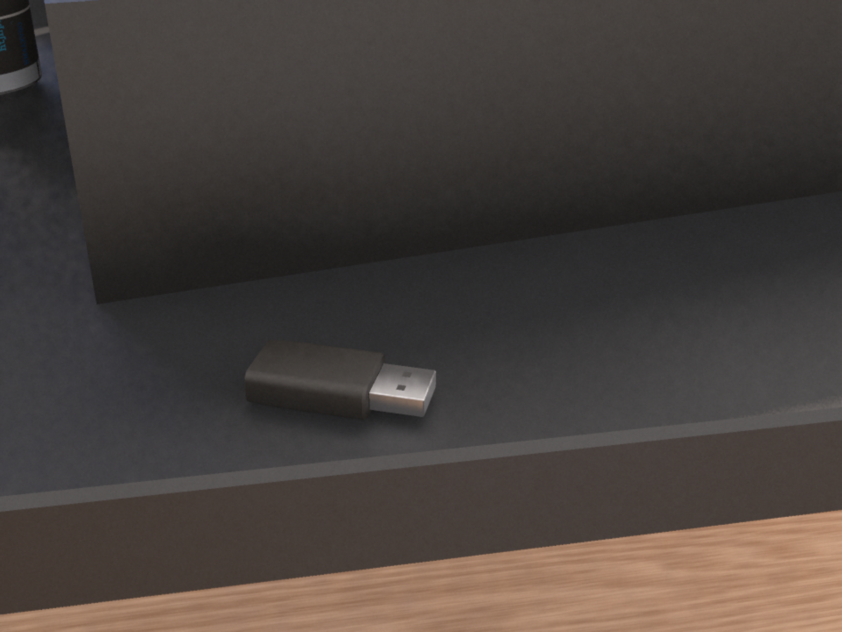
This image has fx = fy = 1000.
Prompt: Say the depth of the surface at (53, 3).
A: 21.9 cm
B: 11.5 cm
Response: A

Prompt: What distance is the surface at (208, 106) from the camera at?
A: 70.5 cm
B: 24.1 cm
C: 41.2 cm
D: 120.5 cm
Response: B

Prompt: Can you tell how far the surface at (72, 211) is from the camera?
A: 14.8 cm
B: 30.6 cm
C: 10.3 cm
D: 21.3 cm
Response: B

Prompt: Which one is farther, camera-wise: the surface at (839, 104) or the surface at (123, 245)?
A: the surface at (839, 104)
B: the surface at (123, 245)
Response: A

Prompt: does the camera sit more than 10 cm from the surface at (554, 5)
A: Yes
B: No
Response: A

